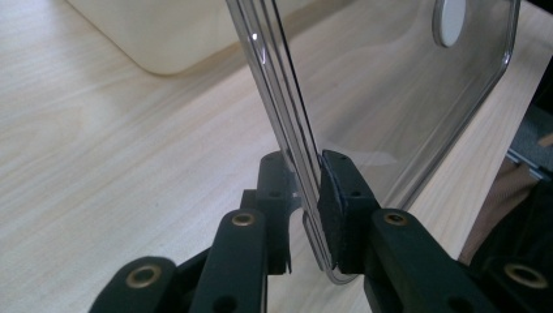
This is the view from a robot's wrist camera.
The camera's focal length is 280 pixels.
Q1. Tell me the distance from the camera to the surface at (129, 200). Report lengths in centimetres.
A1. about 17.1 cm

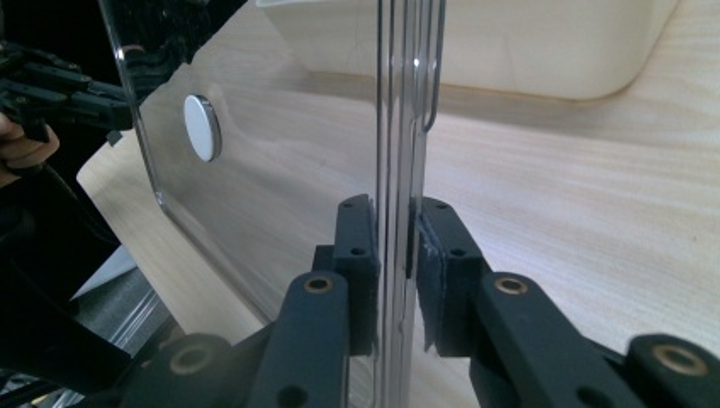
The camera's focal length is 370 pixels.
Q2. Tell me the distance from the camera to the surface at (94, 310). Report lengths in centimetres.
A2. about 146.5 cm

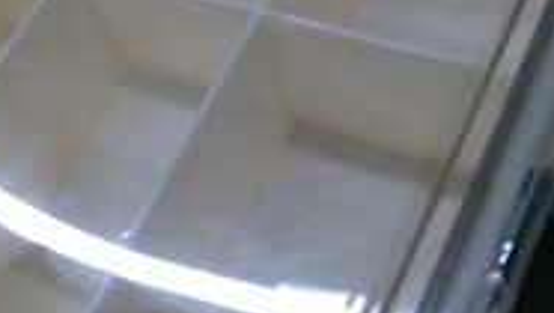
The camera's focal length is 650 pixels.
Q3. Tell me the distance from the camera to the surface at (174, 192). Report lengths in centimetres.
A3. about 13.3 cm

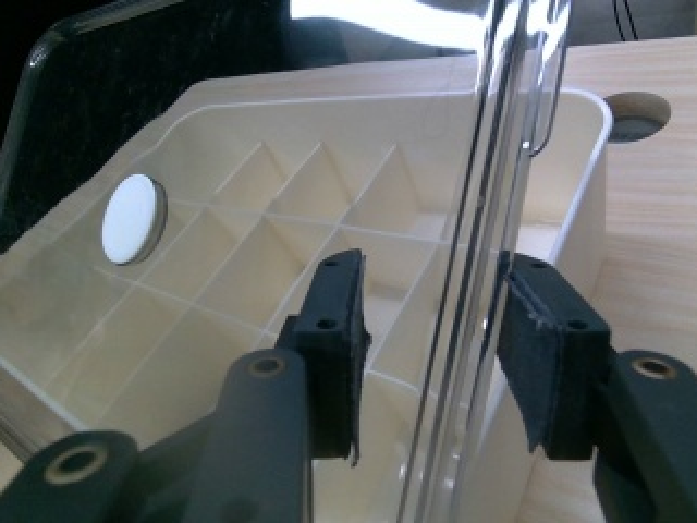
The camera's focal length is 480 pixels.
Q4. Tell me the distance from the camera to the surface at (602, 86). Report lengths in centimetres.
A4. about 29.7 cm

